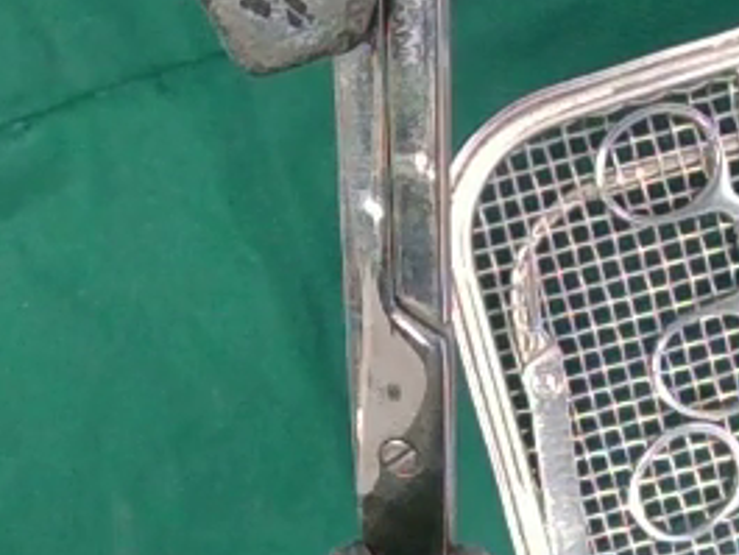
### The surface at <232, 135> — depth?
28.4 cm

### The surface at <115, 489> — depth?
29.0 cm

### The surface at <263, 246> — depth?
28.6 cm

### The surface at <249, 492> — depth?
29.0 cm

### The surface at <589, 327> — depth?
28.6 cm

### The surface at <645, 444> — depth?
28.8 cm

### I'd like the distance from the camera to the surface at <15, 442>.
28.8 cm

